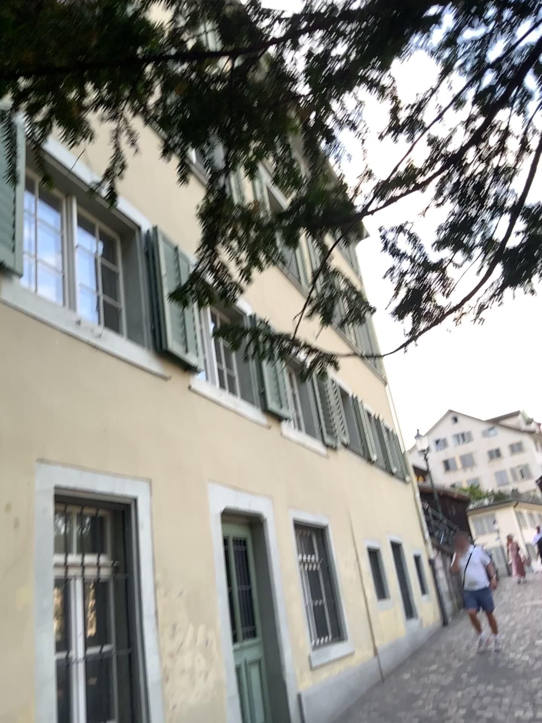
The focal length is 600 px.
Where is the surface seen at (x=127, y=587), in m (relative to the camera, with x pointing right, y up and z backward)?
(-0.98, -1.53, -4.06)

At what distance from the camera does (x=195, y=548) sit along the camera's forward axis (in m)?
4.77

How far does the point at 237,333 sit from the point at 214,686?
3.78 m

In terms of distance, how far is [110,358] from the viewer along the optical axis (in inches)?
173

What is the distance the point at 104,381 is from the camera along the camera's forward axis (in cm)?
428

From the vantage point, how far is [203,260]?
3.94 feet

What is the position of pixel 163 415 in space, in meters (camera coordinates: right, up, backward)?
(-0.89, -0.45, -4.94)

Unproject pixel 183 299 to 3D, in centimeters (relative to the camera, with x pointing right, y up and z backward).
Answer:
(-18, 12, -125)

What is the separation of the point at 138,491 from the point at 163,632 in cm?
98

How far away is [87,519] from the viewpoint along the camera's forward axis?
3932mm

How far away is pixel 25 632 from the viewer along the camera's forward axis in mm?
3053

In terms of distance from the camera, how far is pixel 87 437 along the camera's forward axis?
3.95 meters

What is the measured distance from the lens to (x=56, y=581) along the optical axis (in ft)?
11.9

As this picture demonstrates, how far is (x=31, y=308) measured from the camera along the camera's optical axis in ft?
12.2
